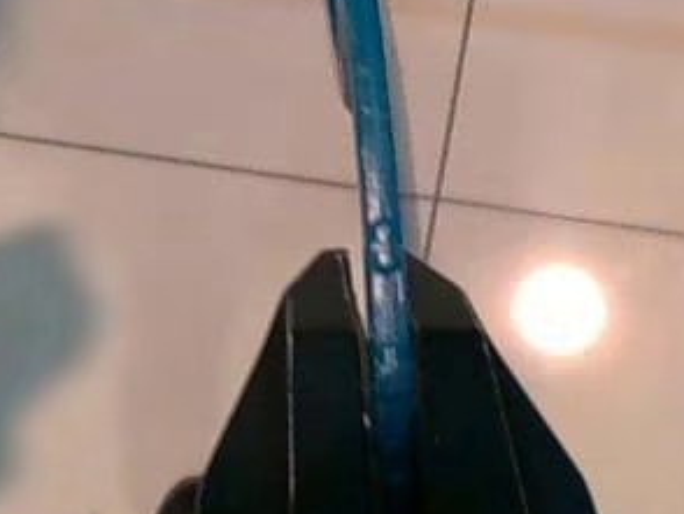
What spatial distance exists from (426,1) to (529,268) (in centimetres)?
22.7

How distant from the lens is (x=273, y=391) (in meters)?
0.082

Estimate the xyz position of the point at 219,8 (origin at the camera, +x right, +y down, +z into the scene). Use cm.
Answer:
(-10.4, -21.2, 78.2)

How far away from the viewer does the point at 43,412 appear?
751 mm

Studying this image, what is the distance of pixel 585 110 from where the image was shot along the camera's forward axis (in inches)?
27.69

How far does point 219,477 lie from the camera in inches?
2.96

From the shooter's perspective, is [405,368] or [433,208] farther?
[433,208]

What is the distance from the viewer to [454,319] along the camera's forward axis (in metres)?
0.087

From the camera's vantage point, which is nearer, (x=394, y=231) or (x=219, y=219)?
(x=394, y=231)

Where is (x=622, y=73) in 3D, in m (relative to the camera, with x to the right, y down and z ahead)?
(0.207, -0.137, 0.703)

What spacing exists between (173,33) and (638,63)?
1.236 feet

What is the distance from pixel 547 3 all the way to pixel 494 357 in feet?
2.252

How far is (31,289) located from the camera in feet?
2.539

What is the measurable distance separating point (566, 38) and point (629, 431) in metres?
0.288

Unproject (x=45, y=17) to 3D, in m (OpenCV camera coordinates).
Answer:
(-0.267, -0.215, 0.818)

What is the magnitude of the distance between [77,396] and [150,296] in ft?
0.313

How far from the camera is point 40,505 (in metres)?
0.739

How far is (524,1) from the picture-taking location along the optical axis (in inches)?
28.63

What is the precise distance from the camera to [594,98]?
0.704 m

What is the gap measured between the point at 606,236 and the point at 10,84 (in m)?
0.517
